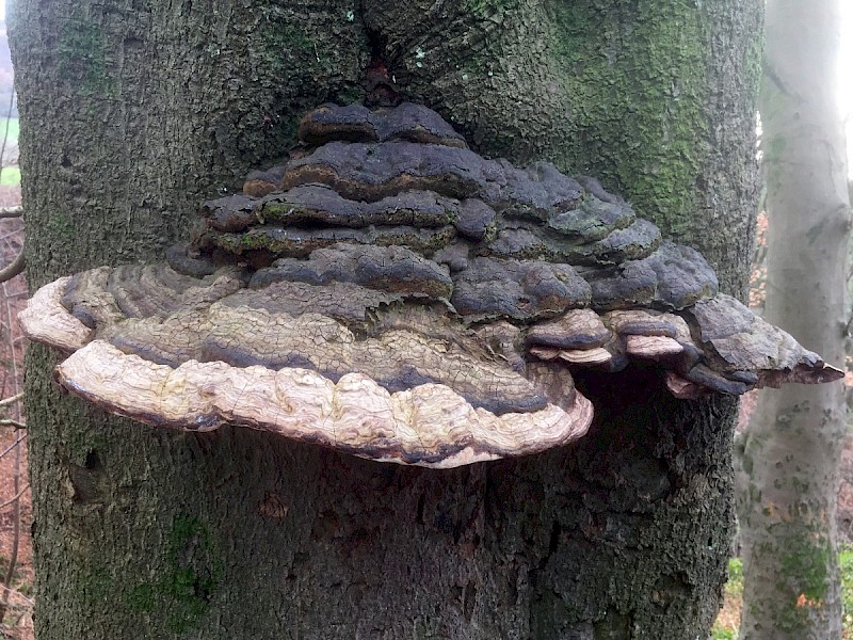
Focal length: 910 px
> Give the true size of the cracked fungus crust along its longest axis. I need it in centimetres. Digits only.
57.0
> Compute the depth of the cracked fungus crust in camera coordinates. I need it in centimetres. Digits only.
62.0
